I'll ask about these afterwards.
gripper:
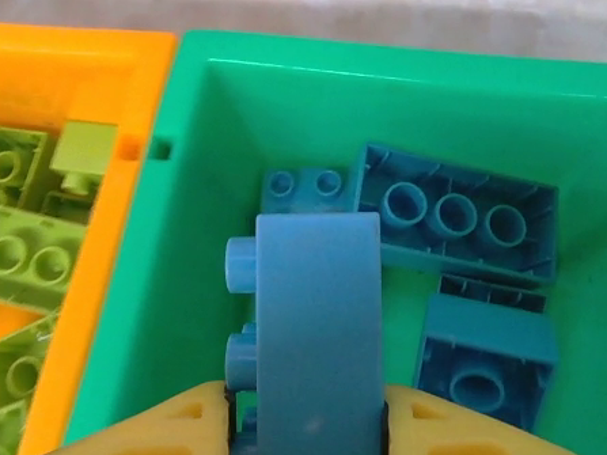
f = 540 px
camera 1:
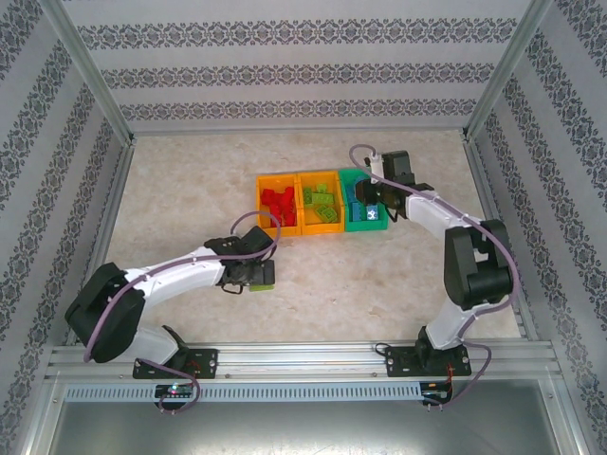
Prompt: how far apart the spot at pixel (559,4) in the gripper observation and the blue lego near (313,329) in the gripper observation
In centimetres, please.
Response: 19.3 cm.

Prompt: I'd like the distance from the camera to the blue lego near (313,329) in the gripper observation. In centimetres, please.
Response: 8.0 cm.

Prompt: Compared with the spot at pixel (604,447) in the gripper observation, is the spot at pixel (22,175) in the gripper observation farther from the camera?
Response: Yes.

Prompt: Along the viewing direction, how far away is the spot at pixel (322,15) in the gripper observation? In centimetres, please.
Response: 22.7 cm.

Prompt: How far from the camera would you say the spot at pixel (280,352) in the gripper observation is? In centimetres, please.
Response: 7.9 cm.

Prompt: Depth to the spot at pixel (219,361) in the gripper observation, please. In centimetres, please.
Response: 17.2 cm.

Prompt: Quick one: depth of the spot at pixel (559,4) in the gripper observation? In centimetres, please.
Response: 20.8 cm.

